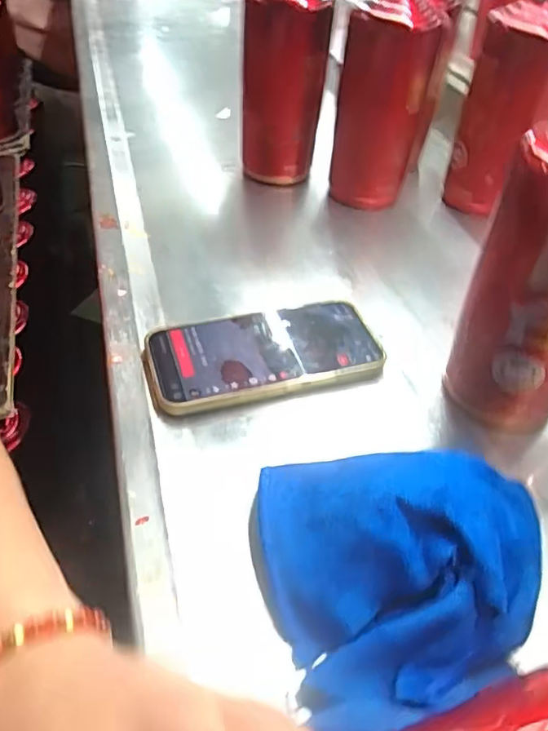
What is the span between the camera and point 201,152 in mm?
1749

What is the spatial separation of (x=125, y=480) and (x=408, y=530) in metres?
0.159

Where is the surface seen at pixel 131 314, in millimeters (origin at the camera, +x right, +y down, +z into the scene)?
(-106, -38, 424)

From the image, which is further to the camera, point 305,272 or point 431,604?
point 305,272

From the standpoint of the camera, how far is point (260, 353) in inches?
15.32

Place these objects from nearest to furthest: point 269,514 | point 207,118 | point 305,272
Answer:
point 269,514 → point 305,272 → point 207,118

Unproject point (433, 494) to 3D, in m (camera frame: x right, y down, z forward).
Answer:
(0.070, 0.057, 0.256)

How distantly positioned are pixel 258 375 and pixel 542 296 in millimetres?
173

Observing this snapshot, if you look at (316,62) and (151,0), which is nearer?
(316,62)

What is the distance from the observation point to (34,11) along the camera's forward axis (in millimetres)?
1240

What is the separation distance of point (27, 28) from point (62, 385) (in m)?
0.873

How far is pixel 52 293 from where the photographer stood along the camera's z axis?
3.642ft

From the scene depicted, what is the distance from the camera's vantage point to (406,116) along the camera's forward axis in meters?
0.509

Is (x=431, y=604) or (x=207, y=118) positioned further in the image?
(x=207, y=118)

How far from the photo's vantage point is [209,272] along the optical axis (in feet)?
1.592

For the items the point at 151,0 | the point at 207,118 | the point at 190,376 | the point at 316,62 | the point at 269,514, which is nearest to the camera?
the point at 269,514

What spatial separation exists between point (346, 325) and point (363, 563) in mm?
196

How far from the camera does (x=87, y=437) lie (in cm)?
96.6

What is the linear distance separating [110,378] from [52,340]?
725mm

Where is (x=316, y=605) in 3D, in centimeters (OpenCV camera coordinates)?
(1.9, 11.0, 26.5)

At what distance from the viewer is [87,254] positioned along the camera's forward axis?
1.224 meters

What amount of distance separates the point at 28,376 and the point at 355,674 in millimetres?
873

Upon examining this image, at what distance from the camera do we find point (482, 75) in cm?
49.2
